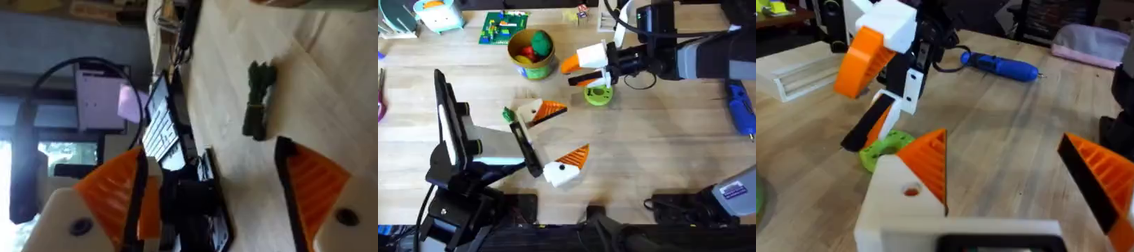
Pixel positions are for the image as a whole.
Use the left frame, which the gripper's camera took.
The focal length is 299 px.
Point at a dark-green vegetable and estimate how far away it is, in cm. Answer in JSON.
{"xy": [257, 97], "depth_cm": 39.8}
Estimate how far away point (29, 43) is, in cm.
356.1
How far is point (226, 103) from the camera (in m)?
0.550
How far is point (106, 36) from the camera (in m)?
3.713
